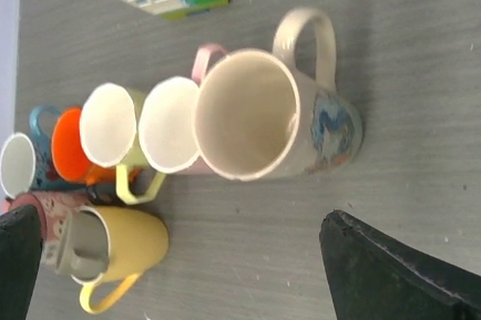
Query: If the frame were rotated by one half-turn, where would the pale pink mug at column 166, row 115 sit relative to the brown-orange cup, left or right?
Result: left
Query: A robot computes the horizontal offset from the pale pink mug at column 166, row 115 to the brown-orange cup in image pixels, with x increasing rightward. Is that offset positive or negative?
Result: negative
